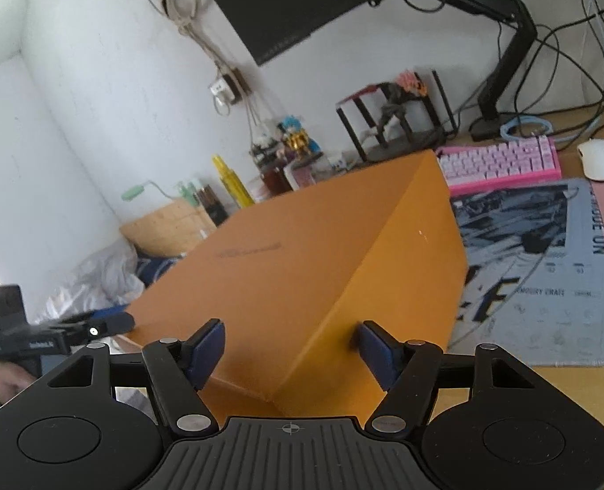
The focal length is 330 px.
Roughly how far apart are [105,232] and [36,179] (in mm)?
706

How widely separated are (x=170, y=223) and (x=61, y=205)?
112.6cm

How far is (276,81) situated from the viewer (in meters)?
0.86

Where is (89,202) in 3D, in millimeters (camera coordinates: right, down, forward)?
(-1596, -322, 2125)

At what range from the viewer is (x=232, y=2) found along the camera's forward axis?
493 mm

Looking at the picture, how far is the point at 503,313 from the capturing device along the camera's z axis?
254 millimetres

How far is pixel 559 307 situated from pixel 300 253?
0.23 meters

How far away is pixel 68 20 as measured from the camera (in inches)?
44.07

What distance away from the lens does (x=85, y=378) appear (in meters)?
0.07

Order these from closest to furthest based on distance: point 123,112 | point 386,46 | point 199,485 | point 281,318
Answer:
point 199,485
point 281,318
point 386,46
point 123,112

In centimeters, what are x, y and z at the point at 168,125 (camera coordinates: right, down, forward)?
(-55.5, -50.2, 124.8)

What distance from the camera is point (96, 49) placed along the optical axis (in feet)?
3.83

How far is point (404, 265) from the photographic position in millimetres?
183

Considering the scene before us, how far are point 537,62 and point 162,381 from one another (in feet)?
2.52

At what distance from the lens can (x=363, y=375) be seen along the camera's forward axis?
0.14 meters

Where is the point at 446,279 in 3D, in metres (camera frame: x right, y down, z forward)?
(0.123, 0.029, 0.263)

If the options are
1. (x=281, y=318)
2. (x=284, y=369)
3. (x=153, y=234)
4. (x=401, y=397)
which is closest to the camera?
(x=401, y=397)

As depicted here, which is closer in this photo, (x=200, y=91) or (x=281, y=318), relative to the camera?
(x=281, y=318)

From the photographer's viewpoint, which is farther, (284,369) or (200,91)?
(200,91)

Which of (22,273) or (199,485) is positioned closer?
(199,485)

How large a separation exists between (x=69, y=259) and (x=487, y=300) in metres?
2.52

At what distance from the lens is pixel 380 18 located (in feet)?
1.98

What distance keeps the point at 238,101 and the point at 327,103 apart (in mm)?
311
